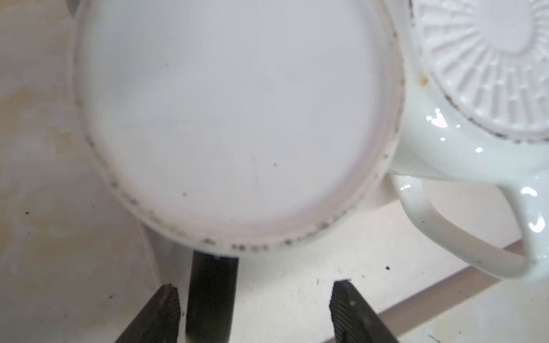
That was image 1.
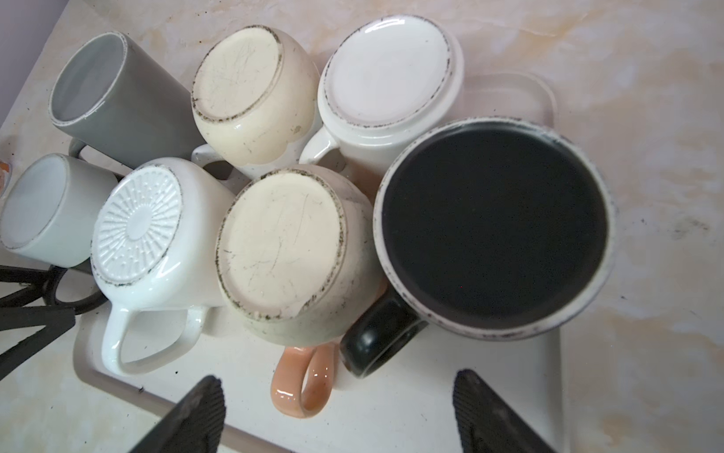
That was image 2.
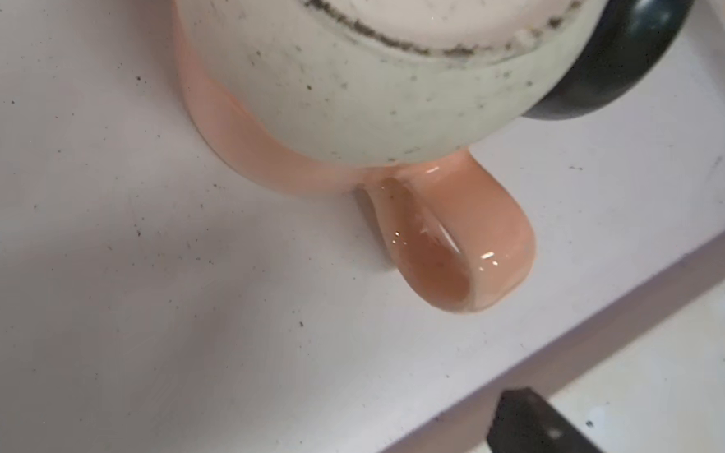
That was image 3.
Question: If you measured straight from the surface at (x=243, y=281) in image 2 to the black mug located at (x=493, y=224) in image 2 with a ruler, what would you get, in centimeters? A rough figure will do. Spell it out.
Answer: Eleven centimetres

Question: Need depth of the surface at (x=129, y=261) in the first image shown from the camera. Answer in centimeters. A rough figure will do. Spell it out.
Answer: Fourteen centimetres

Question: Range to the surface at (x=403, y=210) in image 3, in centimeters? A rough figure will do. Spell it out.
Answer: Sixteen centimetres

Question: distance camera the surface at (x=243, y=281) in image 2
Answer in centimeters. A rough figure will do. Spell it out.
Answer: Thirteen centimetres

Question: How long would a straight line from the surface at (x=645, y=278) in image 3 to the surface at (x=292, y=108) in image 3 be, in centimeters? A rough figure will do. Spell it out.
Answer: Sixteen centimetres

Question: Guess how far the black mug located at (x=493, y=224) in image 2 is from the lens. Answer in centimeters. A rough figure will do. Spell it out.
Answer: Eleven centimetres

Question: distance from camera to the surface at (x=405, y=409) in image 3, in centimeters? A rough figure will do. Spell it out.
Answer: Eighteen centimetres

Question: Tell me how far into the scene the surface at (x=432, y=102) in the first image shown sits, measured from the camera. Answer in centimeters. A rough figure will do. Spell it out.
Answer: Eight centimetres

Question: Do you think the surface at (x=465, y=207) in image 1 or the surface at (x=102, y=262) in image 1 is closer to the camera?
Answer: The surface at (x=102, y=262) in image 1

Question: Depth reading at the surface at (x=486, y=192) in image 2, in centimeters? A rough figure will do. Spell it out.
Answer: Eleven centimetres

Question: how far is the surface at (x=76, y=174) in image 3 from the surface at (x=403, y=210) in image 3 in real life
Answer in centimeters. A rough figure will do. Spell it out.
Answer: Ten centimetres

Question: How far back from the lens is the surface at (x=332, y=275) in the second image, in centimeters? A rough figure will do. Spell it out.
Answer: Twelve centimetres

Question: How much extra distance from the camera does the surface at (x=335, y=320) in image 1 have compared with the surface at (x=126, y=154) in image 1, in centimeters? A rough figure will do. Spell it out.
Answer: Five centimetres

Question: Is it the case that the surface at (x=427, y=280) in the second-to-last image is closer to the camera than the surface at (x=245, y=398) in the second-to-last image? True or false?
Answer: True

